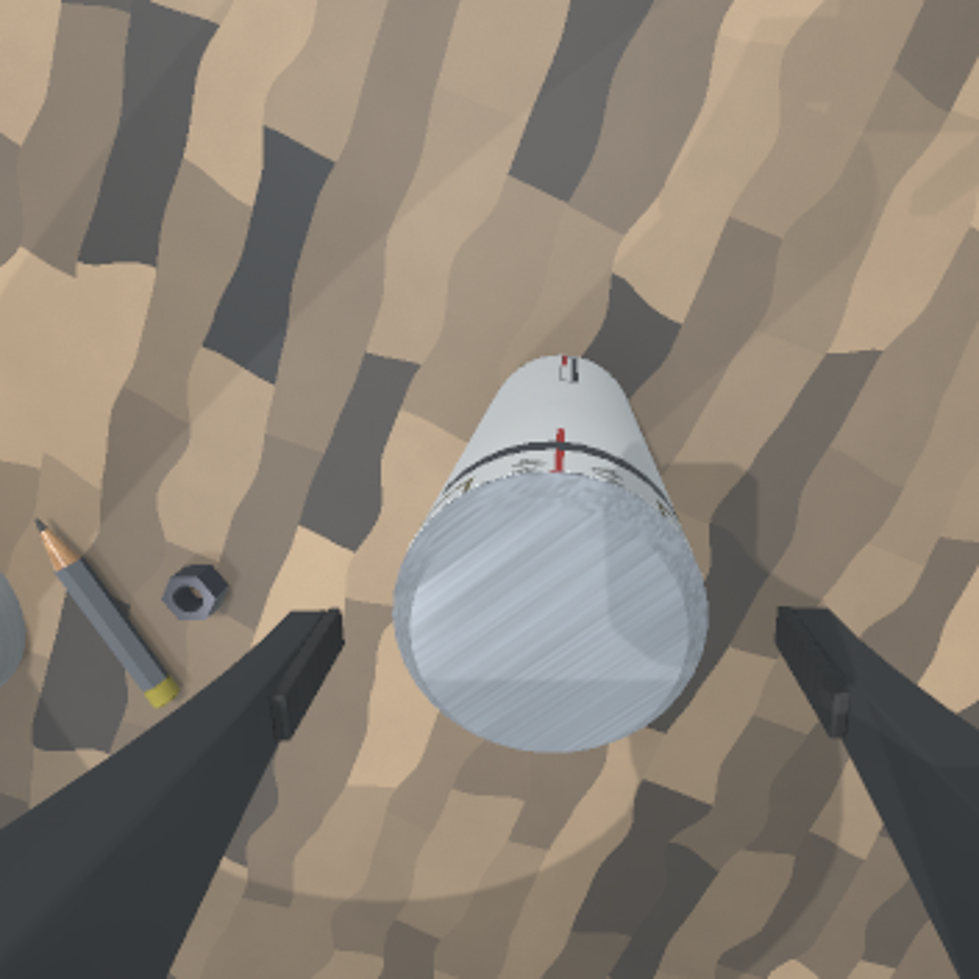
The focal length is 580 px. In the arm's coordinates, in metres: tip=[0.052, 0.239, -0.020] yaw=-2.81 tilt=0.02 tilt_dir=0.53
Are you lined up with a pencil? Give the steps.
Pencil: pixel (109, 618)
Spot straight below the gripper: (559, 624)
Offset right in the picture ≈ -0.187 m
Offset up in the picture ≈ -0.079 m
Picture right, in the arm's axes = (cos(yaw), sin(yaw)) = (cos(-2.81), sin(-2.81)) = (-0.946, -0.326)
Picture up, in the arm's axes = (-sin(yaw), cos(yaw)) = (0.326, -0.946)
Move = offset right × picture right + offset up × picture up = -0.187 × (-0.946, -0.326) + (-0.079) × (0.326, -0.946) = (0.151, 0.136) m
Goal = tip + move = (0.052, 0.239) + (0.151, 0.136) = (0.203, 0.375) m
Length of the move = √(0.151² + 0.136²) = 0.203 m
Lined up (within 0.02 m)? 0.203 ≥ 0.02, so no
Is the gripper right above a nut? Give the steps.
Nut: pixel (187, 599)
Spot straight below the gripper: (559, 624)
Offset right in the picture ≈ -0.156 m
Offset up in the picture ≈ -0.073 m (as if seen from straight overhead; perspective puts the point's pixel above the landing spot)
Picture right, in the arm's axes = (cos(yaw), sin(yaw)) = (cos(-2.81), sin(-2.81)) = (-0.946, -0.326)
Picture up, in the arm's axes = (-sin(yaw), cos(yaw)) = (0.326, -0.946)
Move = offset right × picture right + offset up × picture up = -0.156 × (-0.946, -0.326) + (-0.073) × (0.326, -0.946) = (0.124, 0.120) m
Goal = tip + move = (0.052, 0.239) + (0.124, 0.120) = (0.176, 0.359) m
Length of the move = √(0.124² + 0.120²) = 0.173 m
Lined up (within 0.02 m)? 0.173 ≥ 0.02, so no
